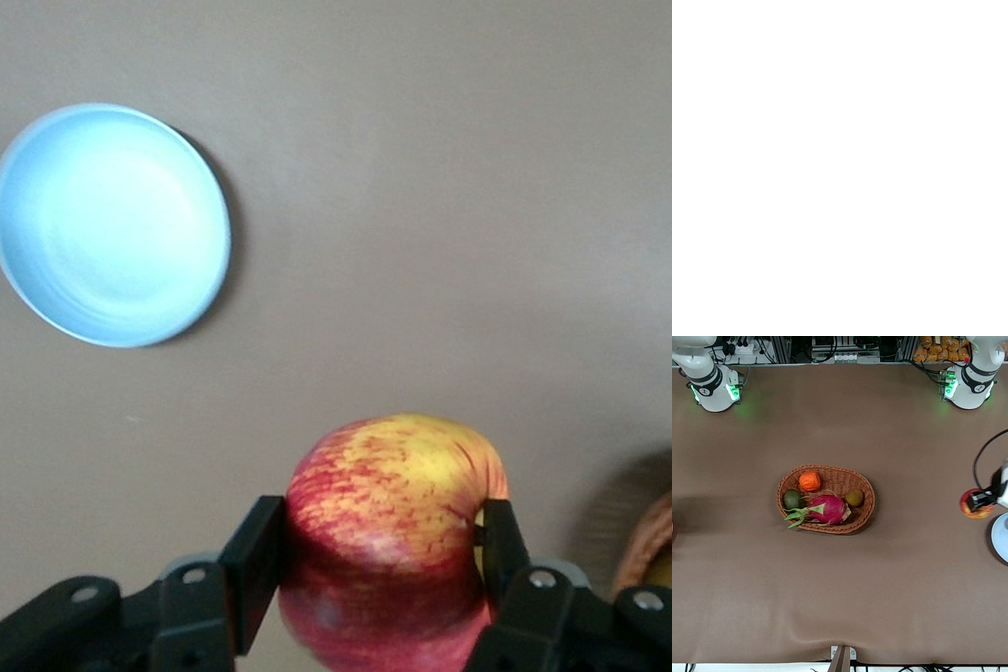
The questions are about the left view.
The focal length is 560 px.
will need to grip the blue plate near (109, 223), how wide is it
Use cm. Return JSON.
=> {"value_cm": 20.2}
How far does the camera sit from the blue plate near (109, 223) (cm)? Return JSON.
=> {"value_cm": 48.3}
